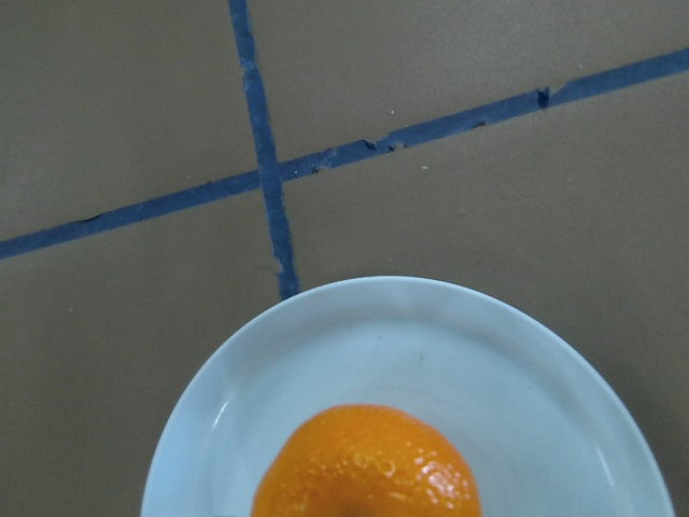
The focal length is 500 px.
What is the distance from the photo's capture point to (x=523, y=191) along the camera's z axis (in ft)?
0.684

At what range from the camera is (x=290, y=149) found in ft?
0.771

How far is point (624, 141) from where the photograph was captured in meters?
0.205

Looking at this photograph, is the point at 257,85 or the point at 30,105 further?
the point at 30,105

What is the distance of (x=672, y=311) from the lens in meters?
0.186

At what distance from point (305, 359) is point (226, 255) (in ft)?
0.204

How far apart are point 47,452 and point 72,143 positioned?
153mm

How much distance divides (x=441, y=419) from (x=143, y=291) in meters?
0.146

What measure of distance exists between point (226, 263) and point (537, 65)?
0.541 feet

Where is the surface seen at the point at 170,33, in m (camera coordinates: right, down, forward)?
(-0.093, -0.119, 0.264)

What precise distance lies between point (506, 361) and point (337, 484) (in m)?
0.077

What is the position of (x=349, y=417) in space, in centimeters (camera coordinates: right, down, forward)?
(0.1, 5.6, 17.4)

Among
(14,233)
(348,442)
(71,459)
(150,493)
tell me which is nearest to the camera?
(348,442)

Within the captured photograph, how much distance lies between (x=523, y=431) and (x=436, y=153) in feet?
0.389

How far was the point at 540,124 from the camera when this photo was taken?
0.700 feet

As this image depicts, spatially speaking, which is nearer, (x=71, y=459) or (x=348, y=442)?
(x=348, y=442)

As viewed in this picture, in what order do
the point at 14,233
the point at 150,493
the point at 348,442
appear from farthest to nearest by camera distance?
the point at 14,233
the point at 150,493
the point at 348,442

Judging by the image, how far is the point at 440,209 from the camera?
0.701 ft

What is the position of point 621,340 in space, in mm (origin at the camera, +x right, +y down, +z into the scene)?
(104, 32, 187)

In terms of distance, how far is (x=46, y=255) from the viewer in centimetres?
24.9

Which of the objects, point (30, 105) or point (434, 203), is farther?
point (30, 105)

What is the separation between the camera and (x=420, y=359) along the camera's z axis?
0.644 feet

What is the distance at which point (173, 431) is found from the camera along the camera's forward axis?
0.647 ft
